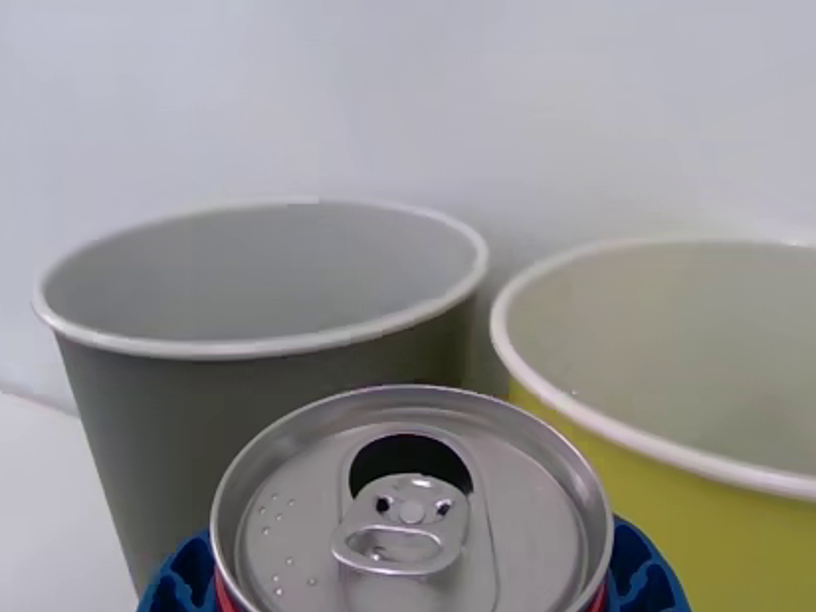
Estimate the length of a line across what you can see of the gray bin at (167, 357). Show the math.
Real size ≈ 17.2 cm
Edge pixels: (84, 427), (478, 286)
Size in pixels = sqrt((478 - 84)^2 + (427 - 286)^2) = 418 px
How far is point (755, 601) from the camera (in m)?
0.210
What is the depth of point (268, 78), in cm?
46.9
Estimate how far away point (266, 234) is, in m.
0.445
